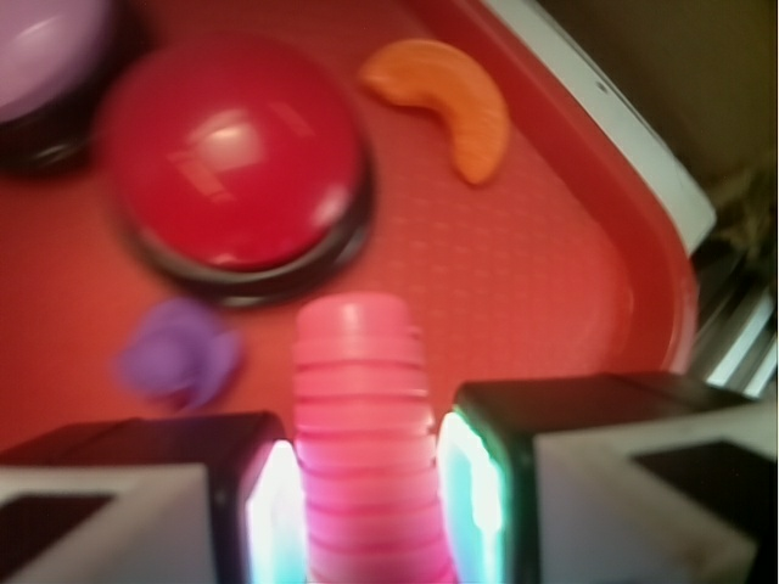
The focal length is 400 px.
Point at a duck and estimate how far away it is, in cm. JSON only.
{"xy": [180, 353], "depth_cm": 11.2}
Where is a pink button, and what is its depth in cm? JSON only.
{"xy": [43, 50], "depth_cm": 11.0}
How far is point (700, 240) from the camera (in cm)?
17.5
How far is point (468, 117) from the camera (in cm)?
14.7
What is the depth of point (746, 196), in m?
0.171
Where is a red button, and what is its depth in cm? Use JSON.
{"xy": [233, 151], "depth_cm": 11.2}
